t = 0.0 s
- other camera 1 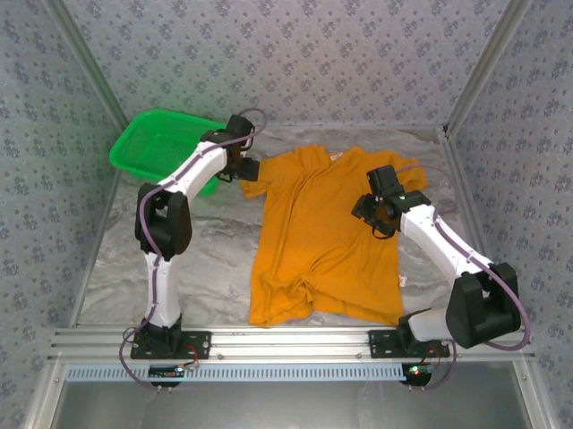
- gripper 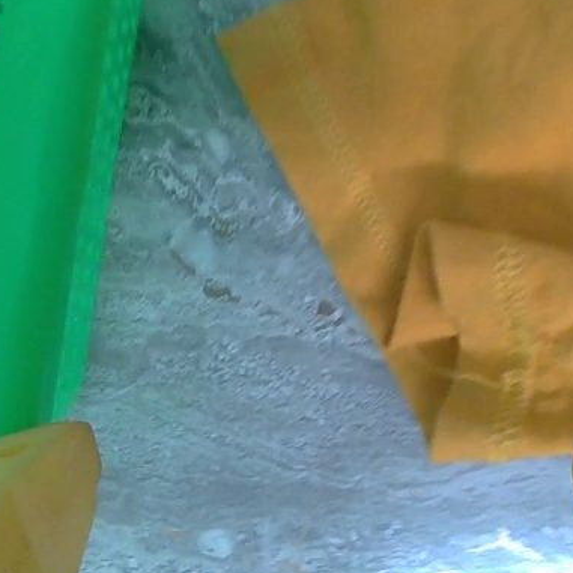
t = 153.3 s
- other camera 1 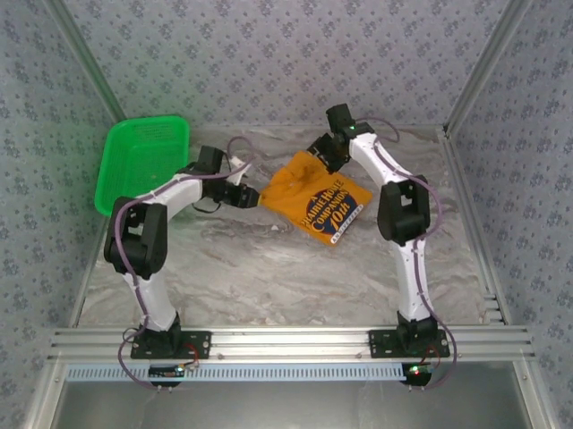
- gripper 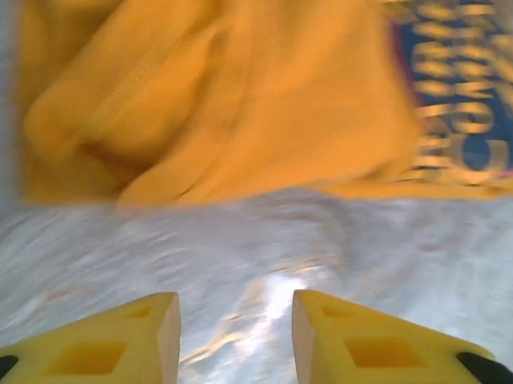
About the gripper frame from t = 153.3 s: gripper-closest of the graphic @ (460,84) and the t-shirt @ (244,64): The t-shirt
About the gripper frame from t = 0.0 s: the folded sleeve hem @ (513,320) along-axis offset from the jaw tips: 0.058 metres
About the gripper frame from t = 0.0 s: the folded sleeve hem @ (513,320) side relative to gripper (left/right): Right
